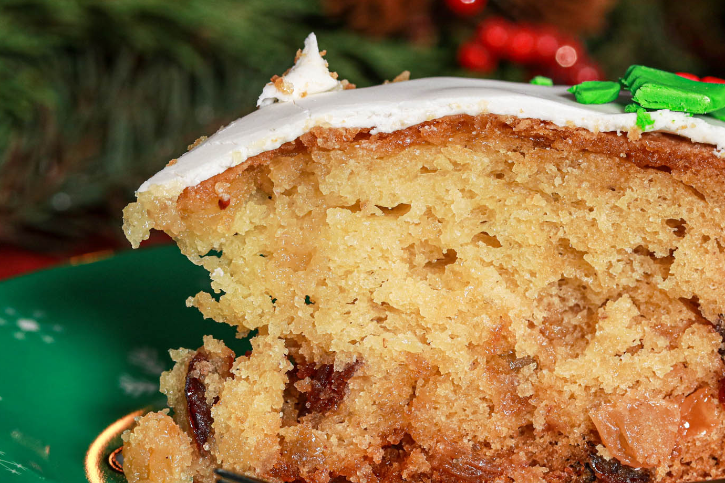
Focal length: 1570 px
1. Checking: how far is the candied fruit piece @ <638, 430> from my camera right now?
26.6 cm.
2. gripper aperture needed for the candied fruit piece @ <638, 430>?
1.5 cm.
